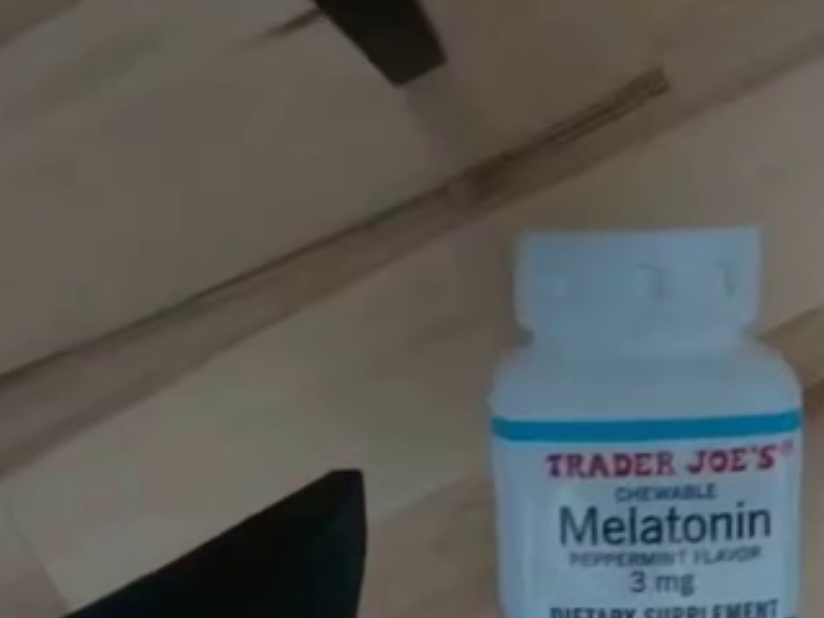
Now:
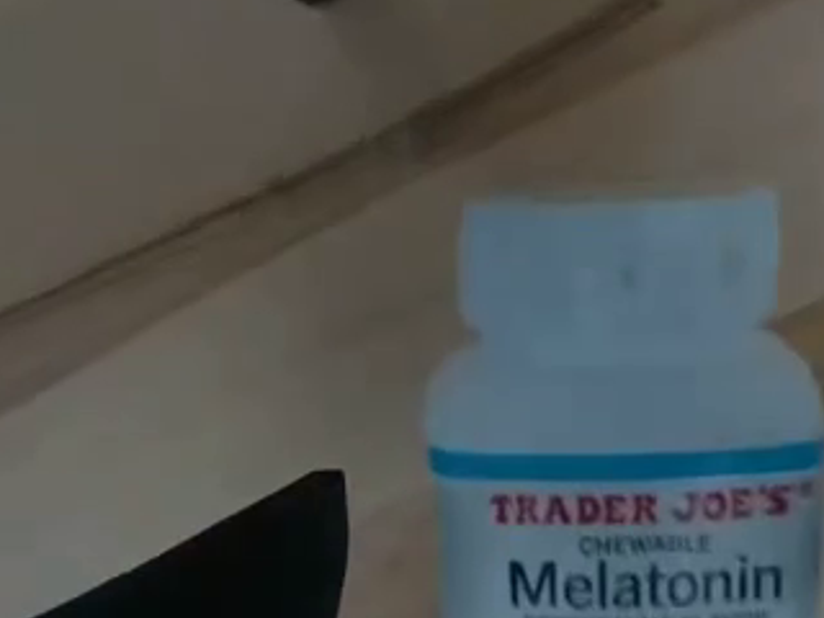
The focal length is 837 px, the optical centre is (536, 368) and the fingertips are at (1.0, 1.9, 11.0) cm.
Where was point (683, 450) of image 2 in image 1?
[692, 418]
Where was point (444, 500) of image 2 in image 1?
[508, 460]
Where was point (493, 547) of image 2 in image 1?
[548, 495]
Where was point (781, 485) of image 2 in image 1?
[768, 445]
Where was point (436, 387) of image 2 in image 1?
[500, 372]
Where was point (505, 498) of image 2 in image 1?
[558, 456]
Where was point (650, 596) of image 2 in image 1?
[669, 534]
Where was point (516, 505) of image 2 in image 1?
[566, 462]
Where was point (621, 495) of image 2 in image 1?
[647, 453]
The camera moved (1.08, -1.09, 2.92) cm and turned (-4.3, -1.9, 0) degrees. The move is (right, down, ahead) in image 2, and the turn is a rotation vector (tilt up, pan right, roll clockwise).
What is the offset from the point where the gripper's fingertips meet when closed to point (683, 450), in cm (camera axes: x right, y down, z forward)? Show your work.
Same point in image 1: (692, 418)
Lens distortion: small
With the camera's turn undone = (692, 418) rotated by (4.3, 1.9, 0) degrees = (721, 355)
Parallax in y = 355 − 450 = -95 px
Pixels from centre = 355 − 368 = -13 px
Depth = (focal length × move down − pixels from centre × move ahead) ÷ parallax = (837 × (-1.09) − (-13) × 2.92) ÷ (-95) = (-912.33 − (-37.96)) ÷ (-95) = -874.37 ÷ (-95) = 9.2 cm
Right of the camera = (x − centre x) × depth ÷ focal length = (683 − 536) × 9.2 ÷ 837 = 1.6 cm
Down from the camera = (y − centre y) × depth ÷ focal length = (450 − 368) × 9.2 ÷ 837 = 0.9 cm
Offset = (right, down, depth) − fingertips = (1.6, 0.9, 9.2) − (1.0, 1.9, 11.0) = (0.6, -1.0, -1.8) cm
Between the fingers? maybe
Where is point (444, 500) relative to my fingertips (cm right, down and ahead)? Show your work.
Same point in image 1: (508, 460)
Lens distortion: small
With the camera's turn undone = (508, 460) rotated by (4.3, 1.9, 0) degrees = (536, 397)
Parallax in y = 397 − 500 = -103 px
Pixels from centre = 397 − 368 = 29 px
Depth = (focal length × move down − pixels from centre × move ahead) ÷ parallax = (837 × (-1.09) − 29 × 2.92) ÷ (-103) = (-912.33 − 84.68) ÷ (-103) = -997.01 ÷ (-103) = 9.7 cm
Right of the camera = (x − centre x) × depth ÷ focal length = (444 − 536) × 9.7 ÷ 837 = -1.1 cm
Down from the camera = (y − centre y) × depth ÷ focal length = (500 − 368) × 9.7 ÷ 837 = 1.5 cm
Offset = (right, down, depth) − fingertips = (-1.1, 1.5, 9.7) − (1.0, 1.9, 11.0) = (-2.1, -0.4, -1.3) cm
Between the fingers? maybe
